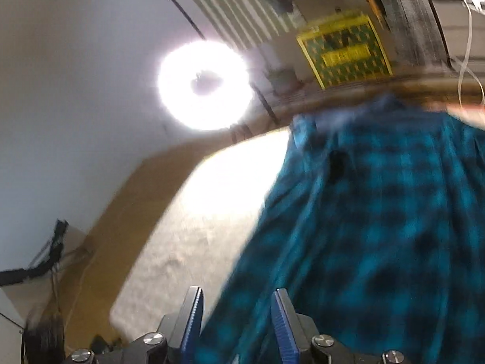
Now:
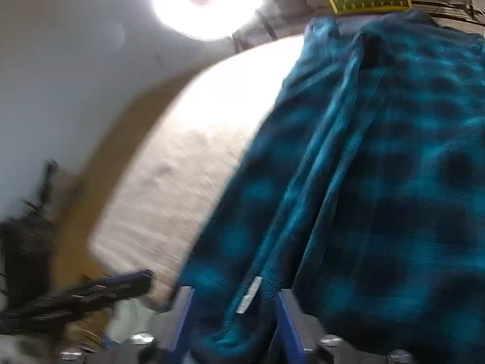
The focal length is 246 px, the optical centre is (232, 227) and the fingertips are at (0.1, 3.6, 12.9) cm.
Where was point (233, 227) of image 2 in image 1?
[225, 324]
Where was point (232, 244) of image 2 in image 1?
[224, 336]
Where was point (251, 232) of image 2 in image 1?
[236, 328]
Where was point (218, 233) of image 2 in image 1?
[213, 327]
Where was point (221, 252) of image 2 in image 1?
[216, 342]
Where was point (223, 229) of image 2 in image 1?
[218, 325]
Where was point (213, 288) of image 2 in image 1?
out of view
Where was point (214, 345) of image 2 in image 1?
out of view
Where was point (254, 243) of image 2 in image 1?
[237, 336]
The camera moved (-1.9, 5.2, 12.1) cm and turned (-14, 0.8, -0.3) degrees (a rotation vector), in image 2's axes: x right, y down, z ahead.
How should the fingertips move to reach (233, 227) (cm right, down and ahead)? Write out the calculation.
In image 1: (225, 324)
Lens distortion: too large to triangulate
Depth: about 21.0 cm
Right of the camera = (x - centre x) * depth / focal length = (233 - 232) * 21.0 / 246 = 0.1 cm
Down from the camera = (y - centre y) * depth / focal length = (227 - 227) * 21.0 / 246 = 0.0 cm
From the fingertips = (right, down, depth) - fingertips = (0.1, 0.0, 21.0) - (0.1, 3.6, 12.9) = (0.0, -3.6, 8.1) cm
Is that point where the fingertips would close? no
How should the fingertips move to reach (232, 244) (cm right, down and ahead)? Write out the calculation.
In image 1: (224, 336)
Lens distortion: too large to triangulate
Depth: about 20.4 cm
Right of the camera = (x - centre x) * depth / focal length = (232 - 232) * 20.4 / 246 = 0.0 cm
Down from the camera = (y - centre y) * depth / focal length = (244 - 227) * 20.4 / 246 = 1.4 cm
From the fingertips = (right, down, depth) - fingertips = (0.0, 1.4, 20.4) - (0.1, 3.6, 12.9) = (-0.1, -2.2, 7.5) cm
Is that point where the fingertips would close? no
